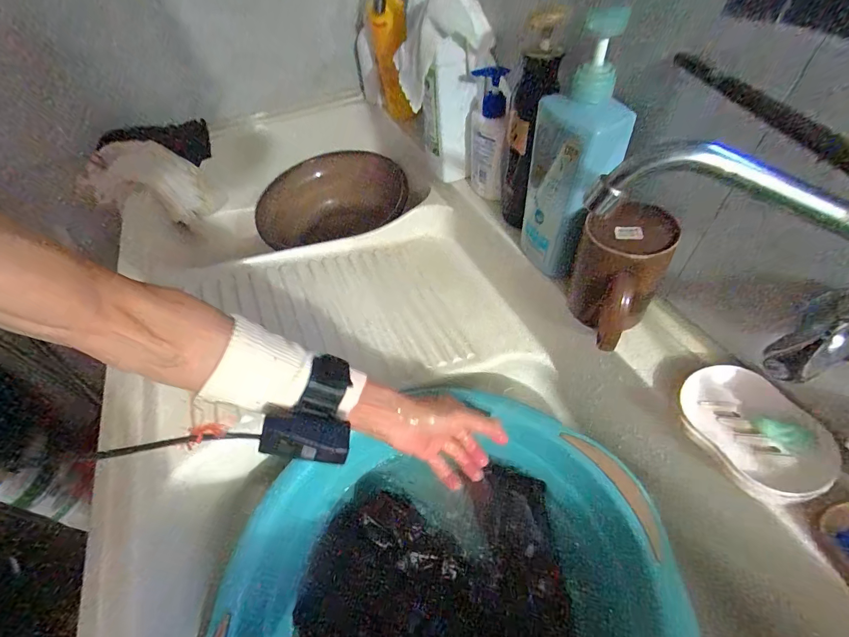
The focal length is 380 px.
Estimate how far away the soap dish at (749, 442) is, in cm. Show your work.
Opposite edges: (686, 377), (827, 491)
Actual span ≈ 15.2 cm
Span in pixels = √((827 − 686)² + (491 − 377)²) = 181 px
Distance from the camera = focal length × actual span ÷ span in pixels = 380 × 15.2 ÷ 181 = 31.9 cm
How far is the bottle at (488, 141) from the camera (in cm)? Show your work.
Opposite edges: (490, 66), (485, 199)
Actual span ≈ 19.0 cm
Span in pixels = √((490 − 485)² + (199 − 66)²) = 133 px
Distance from the camera = focal length × actual span ÷ span in pixels = 380 × 19.0 ÷ 133 = 54.3 cm
